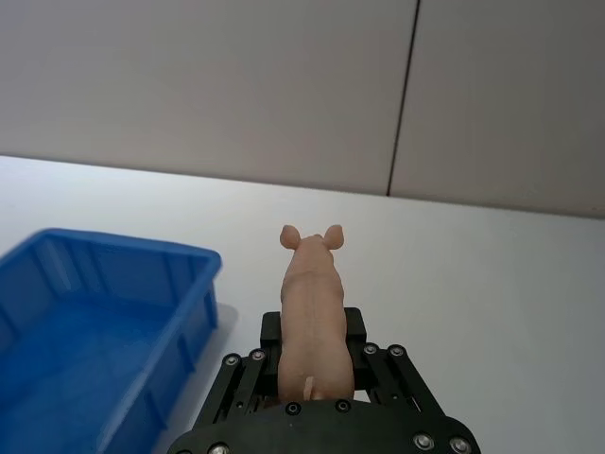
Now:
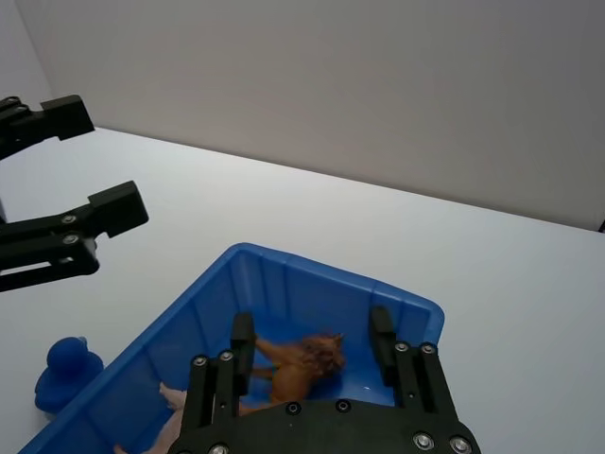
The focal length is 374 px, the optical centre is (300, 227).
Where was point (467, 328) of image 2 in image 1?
[268, 279]
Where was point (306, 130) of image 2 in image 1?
[136, 133]
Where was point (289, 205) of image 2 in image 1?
[122, 203]
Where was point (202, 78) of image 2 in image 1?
[20, 88]
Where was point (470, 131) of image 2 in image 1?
[273, 123]
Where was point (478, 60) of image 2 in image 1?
[264, 62]
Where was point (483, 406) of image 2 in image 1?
hidden
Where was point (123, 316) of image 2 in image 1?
out of view
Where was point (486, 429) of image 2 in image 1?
hidden
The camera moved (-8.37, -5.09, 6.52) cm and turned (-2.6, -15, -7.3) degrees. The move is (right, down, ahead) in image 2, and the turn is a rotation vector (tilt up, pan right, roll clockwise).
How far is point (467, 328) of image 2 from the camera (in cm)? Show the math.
Match in image 1: (268, 279)
Lens distortion: small
Corrected for the turn = (268, 279) rotated by (2.6, 15, 7.3) degrees = (361, 264)
Disparity in x = 361 − 467 = -106 px
Pixels from centre = 361 − 300 = 61 px
Depth = (focal length × move right − pixels from centre × move ahead) / disparity = (374 × (-8.37) − 61 × 6.52) / (-106) = (-3130.38 − 397.72) / (-106) = -3528.1 / (-106) = 33.3 cm
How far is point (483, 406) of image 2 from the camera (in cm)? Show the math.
Match in image 1: hidden, so can't triangulate
Estimated depth ≈ 27.4 cm
